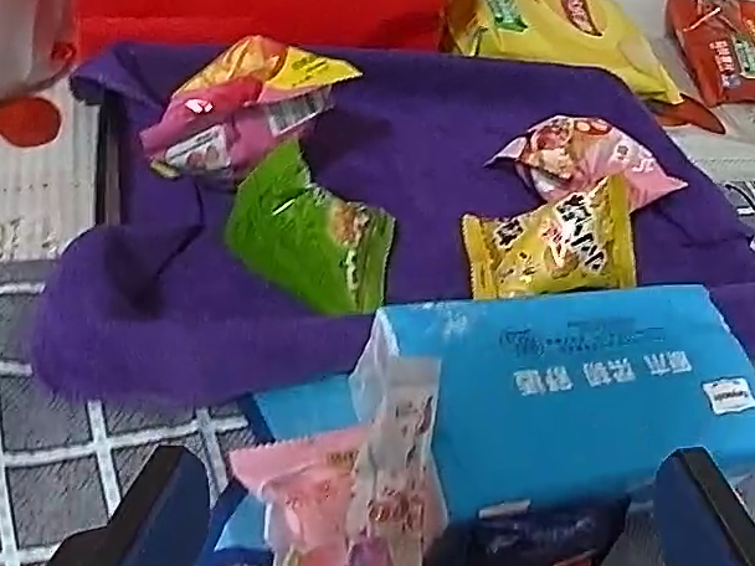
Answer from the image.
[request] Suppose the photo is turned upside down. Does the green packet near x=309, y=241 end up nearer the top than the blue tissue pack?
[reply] no
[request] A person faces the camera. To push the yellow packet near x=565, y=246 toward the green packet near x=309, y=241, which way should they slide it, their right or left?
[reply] right
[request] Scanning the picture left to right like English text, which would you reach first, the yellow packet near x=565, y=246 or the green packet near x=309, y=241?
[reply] the green packet
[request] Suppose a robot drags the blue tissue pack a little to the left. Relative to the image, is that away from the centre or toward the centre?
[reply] toward the centre
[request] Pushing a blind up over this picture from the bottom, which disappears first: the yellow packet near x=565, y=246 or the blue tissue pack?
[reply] the blue tissue pack
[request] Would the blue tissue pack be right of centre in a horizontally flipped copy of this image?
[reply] no
